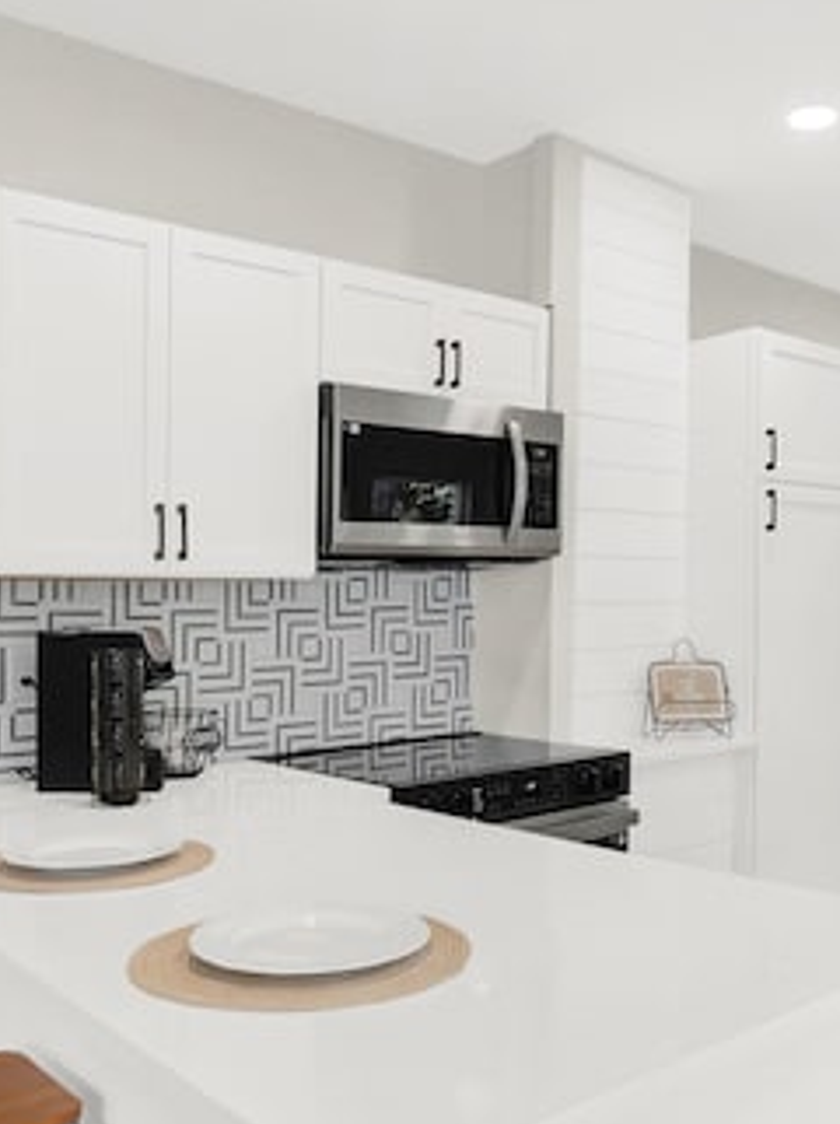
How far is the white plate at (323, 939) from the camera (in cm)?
129.7
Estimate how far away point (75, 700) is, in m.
2.465
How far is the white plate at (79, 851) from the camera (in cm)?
173.9
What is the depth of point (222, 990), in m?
1.206
